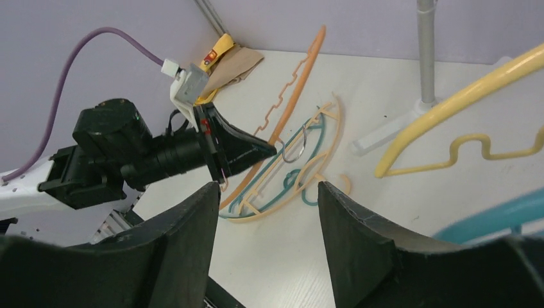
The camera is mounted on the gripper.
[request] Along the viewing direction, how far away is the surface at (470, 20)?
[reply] 553 mm.
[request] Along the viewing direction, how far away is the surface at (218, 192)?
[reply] 144 mm.
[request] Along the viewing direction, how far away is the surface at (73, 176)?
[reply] 337 mm.
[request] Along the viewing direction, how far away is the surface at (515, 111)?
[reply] 531 mm.
